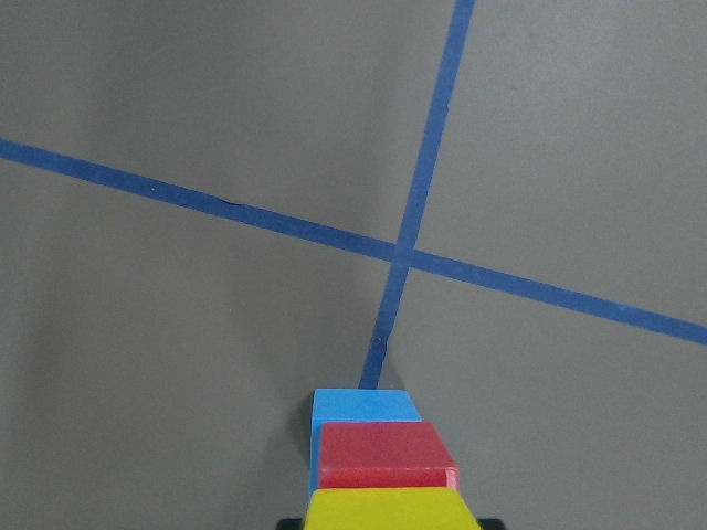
Query: Measure the straight-line distance from the surface at (x=94, y=266) to the surface at (x=95, y=145). (Unit: cm)
Result: Around 6.3 centimetres.
Query: How far does the surface at (x=549, y=237) lie from the point of view of this shot in cm?
Result: The camera is 27.6 centimetres from the surface at (x=549, y=237).
Query: Find the real distance, not the image one, between the surface at (x=213, y=393) and the surface at (x=329, y=175). (Unit: cm)
Result: Roughly 13.2 centimetres.
Query: Estimate how far from the lens the surface at (x=76, y=329) is. (Unit: cm)
Result: It's roughly 27.0 centimetres from the lens.
Query: How far is the surface at (x=76, y=329) from the surface at (x=549, y=237) in cm?
Result: Close to 25.6 centimetres.
Query: How far away from the viewer does the surface at (x=213, y=393) sit in cm?
Result: Around 27.3 centimetres.
Query: distance camera the surface at (x=1, y=264)
(Unit: cm)
Result: Its depth is about 26.8 centimetres.
